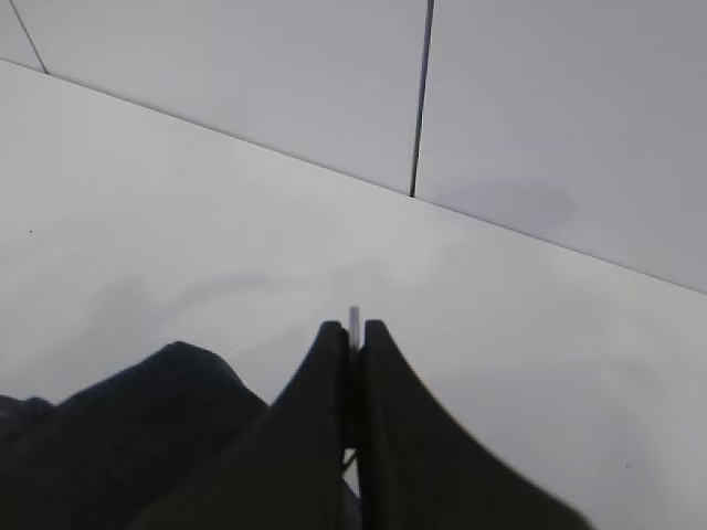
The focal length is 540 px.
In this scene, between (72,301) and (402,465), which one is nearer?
(402,465)

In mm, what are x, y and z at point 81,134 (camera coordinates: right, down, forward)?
(-251, -102, 500)

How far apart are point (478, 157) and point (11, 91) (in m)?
0.474

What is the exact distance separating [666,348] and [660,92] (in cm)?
16.2

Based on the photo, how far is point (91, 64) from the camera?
0.516m

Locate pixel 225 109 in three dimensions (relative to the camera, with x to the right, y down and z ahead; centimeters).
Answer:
(-11.1, -11.6, 46.5)

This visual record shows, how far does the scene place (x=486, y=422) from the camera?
0.317 metres

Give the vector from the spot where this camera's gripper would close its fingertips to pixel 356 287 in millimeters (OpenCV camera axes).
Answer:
(1, 5, 260)

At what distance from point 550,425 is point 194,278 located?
0.253 metres

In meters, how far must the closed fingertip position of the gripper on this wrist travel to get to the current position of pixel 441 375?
0.229

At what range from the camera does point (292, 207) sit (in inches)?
17.05

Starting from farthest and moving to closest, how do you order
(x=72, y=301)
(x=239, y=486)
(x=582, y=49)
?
(x=72, y=301), (x=582, y=49), (x=239, y=486)

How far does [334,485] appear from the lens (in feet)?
0.218

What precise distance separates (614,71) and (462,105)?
9.0 cm

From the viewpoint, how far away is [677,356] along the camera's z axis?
0.340 meters

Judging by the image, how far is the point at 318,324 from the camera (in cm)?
36.3

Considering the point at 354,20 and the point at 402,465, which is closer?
the point at 402,465

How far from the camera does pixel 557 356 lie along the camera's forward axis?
1.124 ft

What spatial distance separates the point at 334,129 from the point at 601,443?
0.908 feet

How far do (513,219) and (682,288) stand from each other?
120 millimetres

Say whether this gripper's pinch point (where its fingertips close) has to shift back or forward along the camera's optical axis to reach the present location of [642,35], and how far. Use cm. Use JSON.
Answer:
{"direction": "forward", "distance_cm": 14.2}

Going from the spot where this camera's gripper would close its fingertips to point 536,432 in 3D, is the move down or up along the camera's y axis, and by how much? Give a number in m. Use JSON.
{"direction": "down", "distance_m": 0.082}

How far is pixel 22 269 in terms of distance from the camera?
0.399 m

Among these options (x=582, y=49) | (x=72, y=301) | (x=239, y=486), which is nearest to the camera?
(x=239, y=486)

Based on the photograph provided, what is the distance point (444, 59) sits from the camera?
32.4 cm

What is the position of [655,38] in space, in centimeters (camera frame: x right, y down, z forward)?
(14.3, -9.9, 26.0)
